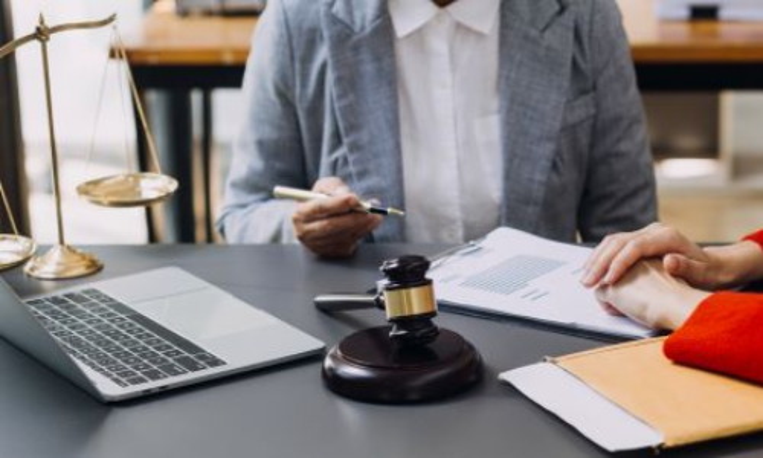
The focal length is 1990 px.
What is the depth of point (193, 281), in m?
1.76
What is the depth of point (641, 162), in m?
2.09
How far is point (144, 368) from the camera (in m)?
1.55
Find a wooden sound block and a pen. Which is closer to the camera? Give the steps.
Wooden sound block: pixel (400, 368), depth ≈ 149.4 cm
Pen: pixel (324, 196), depth ≈ 184.4 cm
Comparison: 149.4 < 184.4
Closer: wooden sound block
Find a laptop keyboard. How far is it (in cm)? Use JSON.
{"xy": [118, 339], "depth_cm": 161.1}
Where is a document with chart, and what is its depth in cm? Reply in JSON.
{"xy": [527, 283], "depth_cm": 171.5}
